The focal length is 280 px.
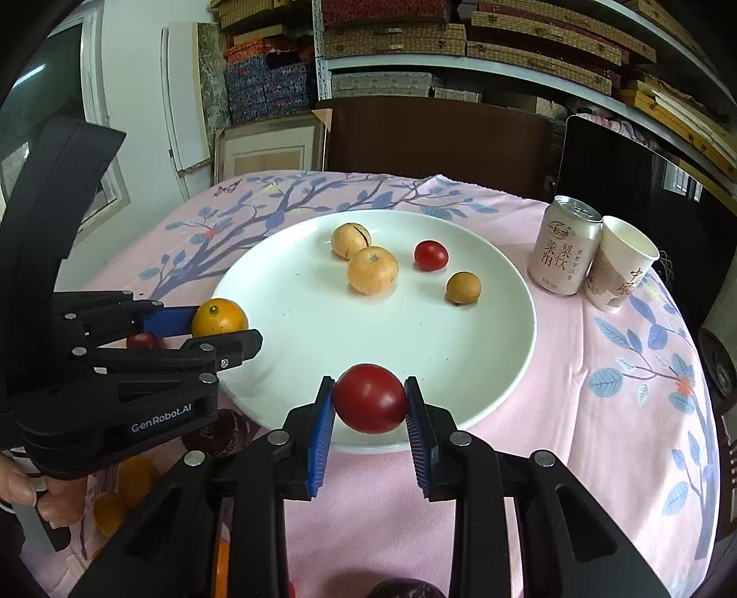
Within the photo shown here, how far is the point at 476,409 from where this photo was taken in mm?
137

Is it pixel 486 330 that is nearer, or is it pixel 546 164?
pixel 486 330

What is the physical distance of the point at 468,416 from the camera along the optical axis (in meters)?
0.133

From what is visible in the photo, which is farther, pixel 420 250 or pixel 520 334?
pixel 420 250

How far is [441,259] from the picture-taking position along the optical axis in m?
0.249

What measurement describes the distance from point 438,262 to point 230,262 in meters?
0.229

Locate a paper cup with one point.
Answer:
[620,265]

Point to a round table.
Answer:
(613, 414)

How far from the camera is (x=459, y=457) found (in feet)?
0.225

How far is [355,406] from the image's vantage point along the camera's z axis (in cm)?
10.0

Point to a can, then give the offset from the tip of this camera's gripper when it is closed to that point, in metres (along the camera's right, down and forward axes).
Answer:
(564, 246), offset (0.177, -0.098, 0.081)

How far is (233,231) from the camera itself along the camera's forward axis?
351mm

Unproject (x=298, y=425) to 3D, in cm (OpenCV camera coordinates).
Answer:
(-2.3, 3.6, 8.4)

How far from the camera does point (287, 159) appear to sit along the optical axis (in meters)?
1.017

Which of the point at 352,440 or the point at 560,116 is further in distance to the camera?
the point at 560,116

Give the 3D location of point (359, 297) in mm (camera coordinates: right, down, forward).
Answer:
(-9, -14, 243)

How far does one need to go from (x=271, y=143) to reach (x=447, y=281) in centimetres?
115.0

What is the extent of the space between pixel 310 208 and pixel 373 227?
0.145 meters

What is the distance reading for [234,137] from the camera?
1040mm

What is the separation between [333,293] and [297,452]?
0.604 ft
